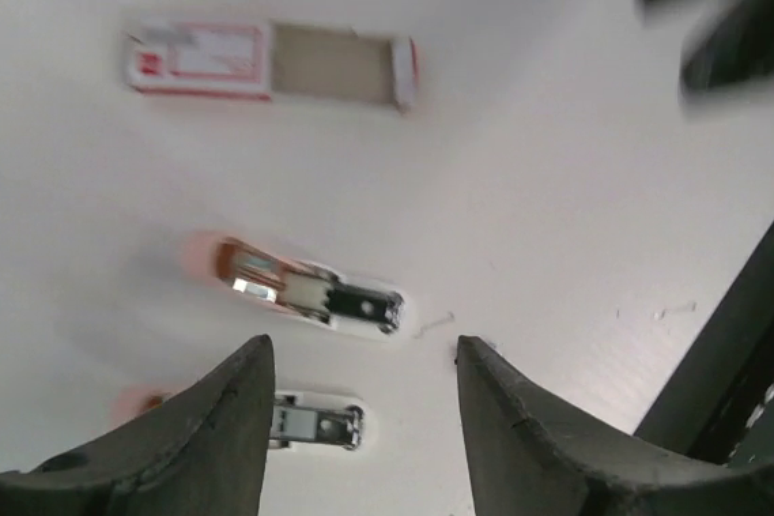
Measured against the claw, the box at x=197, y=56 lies left.
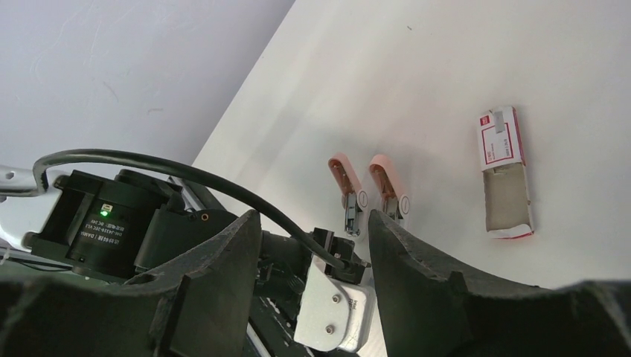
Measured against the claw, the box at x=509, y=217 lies right.
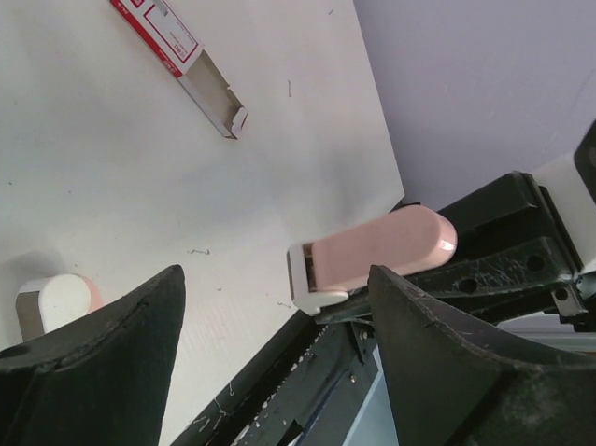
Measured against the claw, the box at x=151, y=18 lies left.
